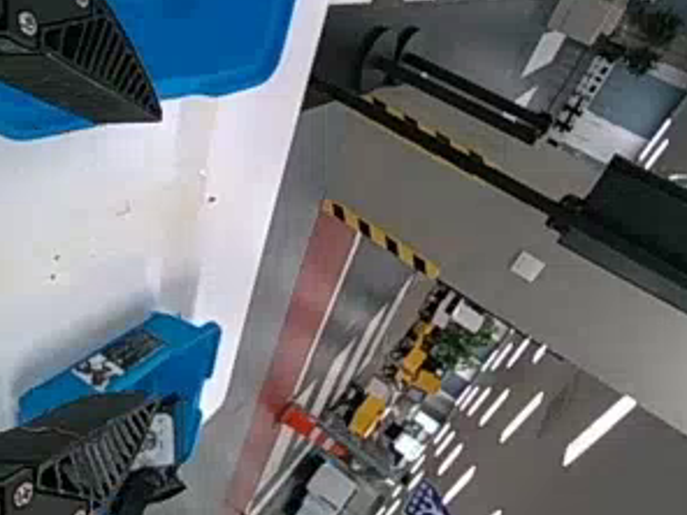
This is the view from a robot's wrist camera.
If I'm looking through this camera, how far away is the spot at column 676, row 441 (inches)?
139.3 inches.
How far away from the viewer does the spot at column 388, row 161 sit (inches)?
Looks like 103.3 inches.
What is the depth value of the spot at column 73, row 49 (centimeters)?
Around 14.1 centimeters.
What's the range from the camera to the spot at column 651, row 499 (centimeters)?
About 344.6 centimeters.
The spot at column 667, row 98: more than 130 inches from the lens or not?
yes
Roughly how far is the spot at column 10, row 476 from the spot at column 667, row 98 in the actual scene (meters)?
Around 9.929 meters.
